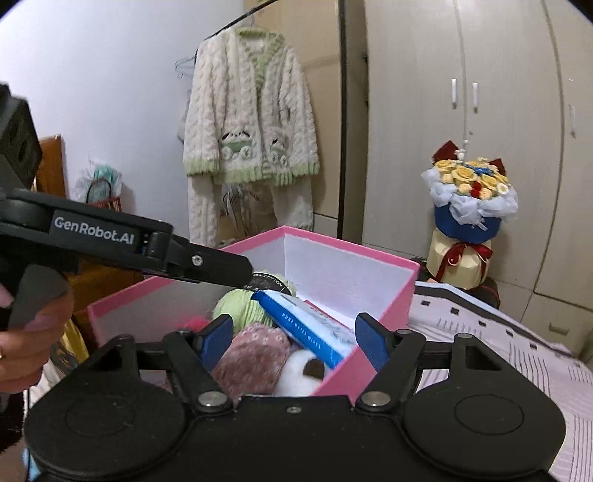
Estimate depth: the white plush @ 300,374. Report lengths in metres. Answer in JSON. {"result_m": 0.202}
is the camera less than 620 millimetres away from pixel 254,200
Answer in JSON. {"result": false}
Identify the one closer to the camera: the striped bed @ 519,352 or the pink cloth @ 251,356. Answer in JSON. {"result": "pink cloth"}
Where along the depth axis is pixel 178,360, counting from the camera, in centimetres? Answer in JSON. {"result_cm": 7.4}
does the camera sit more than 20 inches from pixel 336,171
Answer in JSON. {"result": true}
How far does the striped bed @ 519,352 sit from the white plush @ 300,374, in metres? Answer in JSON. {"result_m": 0.342}
